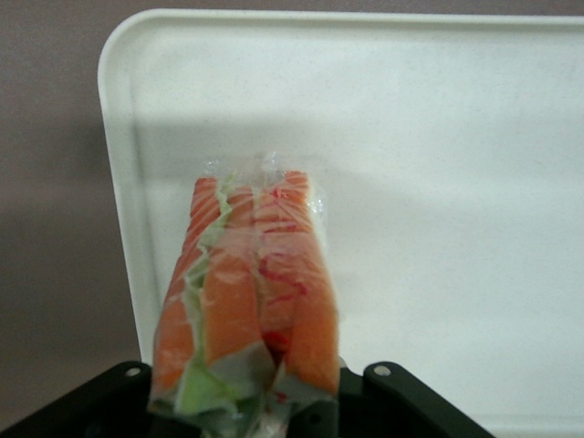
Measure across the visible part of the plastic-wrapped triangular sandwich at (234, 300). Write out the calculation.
True span ≈ 4.3 cm
Opposite edges: (167, 295), (336, 310)
Span in the image = sqrt((336 - 167)^2 + (310 - 295)^2) = 170 px
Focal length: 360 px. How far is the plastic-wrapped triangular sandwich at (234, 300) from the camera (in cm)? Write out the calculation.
Depth = focal length * true span / span in the image = 360 * 4.3 / 170 = 9.1 cm
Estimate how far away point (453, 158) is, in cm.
18.8
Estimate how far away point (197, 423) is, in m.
0.082
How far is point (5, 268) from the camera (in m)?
0.212
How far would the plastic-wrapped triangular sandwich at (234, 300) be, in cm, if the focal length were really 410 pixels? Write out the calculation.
Depth = focal length * true span / span in the image = 410 * 4.3 / 170 = 10.4 cm
